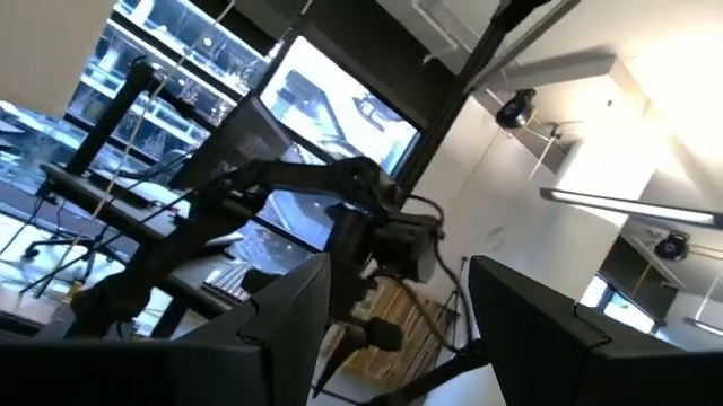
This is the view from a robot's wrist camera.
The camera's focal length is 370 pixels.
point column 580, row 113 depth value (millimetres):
3059
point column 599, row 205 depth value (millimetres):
2812
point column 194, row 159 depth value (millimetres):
1043
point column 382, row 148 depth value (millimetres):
3561
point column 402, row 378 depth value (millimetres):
3516
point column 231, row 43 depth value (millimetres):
3042
